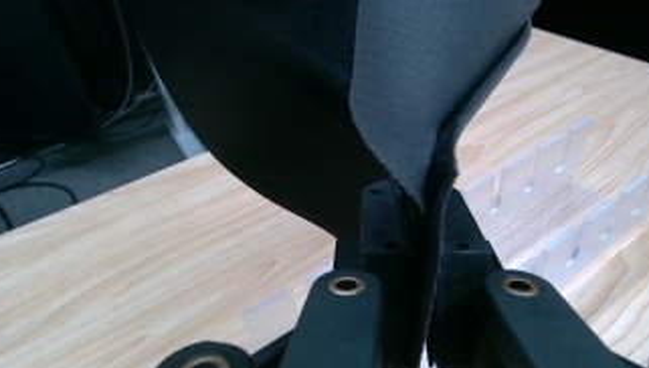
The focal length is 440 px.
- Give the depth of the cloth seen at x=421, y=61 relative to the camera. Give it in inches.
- Roughly 2.5 inches from the viewpoint.
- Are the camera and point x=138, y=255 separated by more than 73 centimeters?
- No.
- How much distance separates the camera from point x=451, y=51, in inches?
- It's 2.5 inches away.
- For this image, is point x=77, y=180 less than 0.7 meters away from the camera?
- No.
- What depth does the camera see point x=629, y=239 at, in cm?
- That's 30.8 centimeters.
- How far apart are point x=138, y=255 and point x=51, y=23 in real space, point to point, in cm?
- 121.4 centimeters
